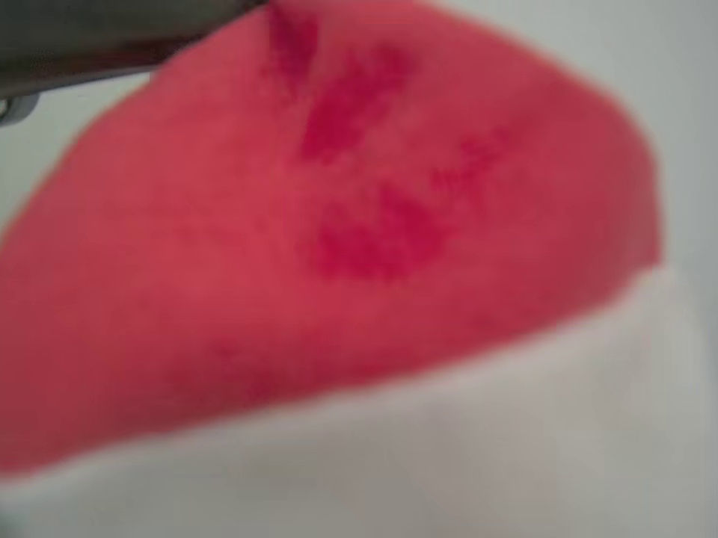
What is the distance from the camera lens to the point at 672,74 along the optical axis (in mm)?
438

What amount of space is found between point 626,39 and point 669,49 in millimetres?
45

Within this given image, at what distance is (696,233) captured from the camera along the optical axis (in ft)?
1.517

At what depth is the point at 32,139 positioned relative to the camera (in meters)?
0.510

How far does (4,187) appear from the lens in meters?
0.494

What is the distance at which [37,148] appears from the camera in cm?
51.1

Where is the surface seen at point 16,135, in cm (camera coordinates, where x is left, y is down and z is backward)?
(51.7, -20.6, -49.7)

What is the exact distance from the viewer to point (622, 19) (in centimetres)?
44.9

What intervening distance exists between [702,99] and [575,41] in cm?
15.2

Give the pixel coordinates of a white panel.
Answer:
(437, 448)

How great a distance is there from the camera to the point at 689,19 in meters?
0.419

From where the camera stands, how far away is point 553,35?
0.487m

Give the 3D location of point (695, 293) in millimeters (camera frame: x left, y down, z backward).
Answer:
(-412, 30, -475)
